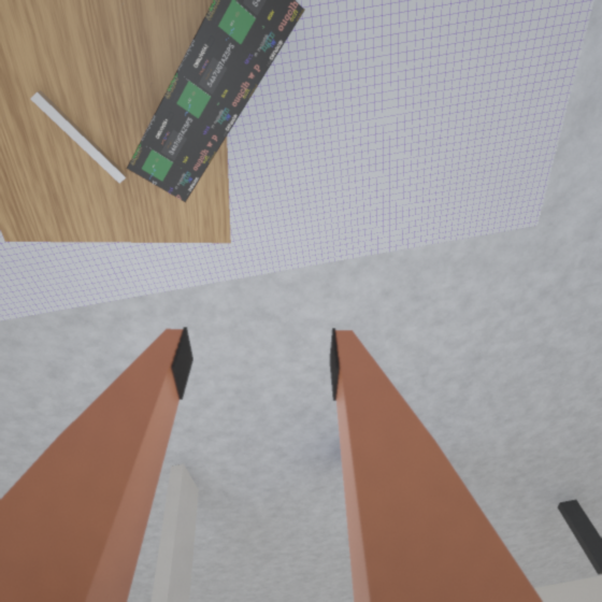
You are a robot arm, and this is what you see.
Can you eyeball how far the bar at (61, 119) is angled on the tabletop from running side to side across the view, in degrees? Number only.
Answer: 55
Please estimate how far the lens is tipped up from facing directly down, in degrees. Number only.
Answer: 38
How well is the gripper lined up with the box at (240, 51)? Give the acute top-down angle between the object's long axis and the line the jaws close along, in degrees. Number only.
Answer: 54
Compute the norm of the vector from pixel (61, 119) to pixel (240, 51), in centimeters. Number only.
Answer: 20
